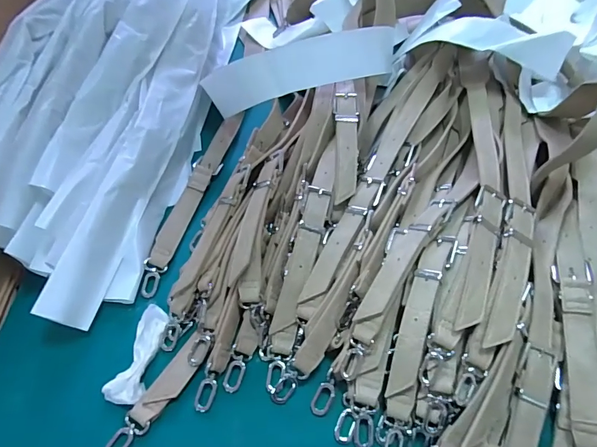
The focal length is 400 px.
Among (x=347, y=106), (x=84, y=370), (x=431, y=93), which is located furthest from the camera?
(x=431, y=93)

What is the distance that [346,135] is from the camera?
478mm

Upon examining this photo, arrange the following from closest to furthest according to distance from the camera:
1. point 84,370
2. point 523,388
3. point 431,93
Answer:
1. point 523,388
2. point 84,370
3. point 431,93

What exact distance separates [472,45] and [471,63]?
95mm

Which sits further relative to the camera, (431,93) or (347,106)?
(431,93)

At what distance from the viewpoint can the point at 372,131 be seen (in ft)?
1.816

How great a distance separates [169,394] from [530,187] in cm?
44.6

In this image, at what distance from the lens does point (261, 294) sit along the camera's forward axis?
402 millimetres

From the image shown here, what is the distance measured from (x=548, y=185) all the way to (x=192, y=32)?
0.530m

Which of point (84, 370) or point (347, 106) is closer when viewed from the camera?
point (84, 370)

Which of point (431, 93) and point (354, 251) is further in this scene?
point (431, 93)

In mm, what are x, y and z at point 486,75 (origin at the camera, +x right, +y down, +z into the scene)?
(279, -219, 587)

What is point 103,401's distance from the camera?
383mm

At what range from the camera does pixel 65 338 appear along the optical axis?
1.387 feet

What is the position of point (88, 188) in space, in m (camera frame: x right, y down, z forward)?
(-0.231, -0.038, 0.449)

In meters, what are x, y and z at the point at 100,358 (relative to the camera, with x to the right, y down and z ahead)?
(-0.199, 0.136, 0.409)

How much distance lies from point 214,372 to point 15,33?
1.382ft

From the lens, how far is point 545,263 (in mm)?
406

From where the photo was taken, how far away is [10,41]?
442 millimetres

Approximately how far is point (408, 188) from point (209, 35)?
0.409m

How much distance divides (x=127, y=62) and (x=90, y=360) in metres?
0.361

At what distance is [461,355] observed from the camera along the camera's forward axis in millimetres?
359

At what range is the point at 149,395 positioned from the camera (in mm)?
384
